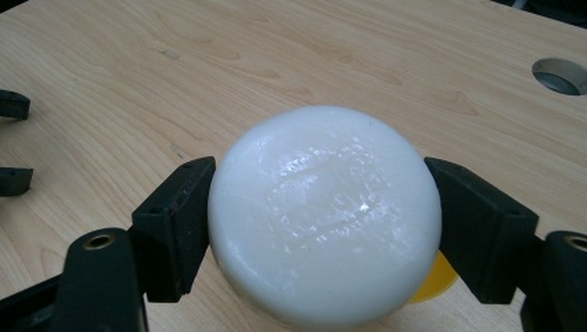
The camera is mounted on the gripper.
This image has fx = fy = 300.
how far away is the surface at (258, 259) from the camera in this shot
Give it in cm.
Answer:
7.1 centimeters
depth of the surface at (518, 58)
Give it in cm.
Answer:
28.2 centimeters
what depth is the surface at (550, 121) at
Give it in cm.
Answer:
24.1 centimeters
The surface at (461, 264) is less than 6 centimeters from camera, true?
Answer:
no
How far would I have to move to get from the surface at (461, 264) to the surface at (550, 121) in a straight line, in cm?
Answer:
23.8 centimeters
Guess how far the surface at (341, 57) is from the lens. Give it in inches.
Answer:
11.5 inches
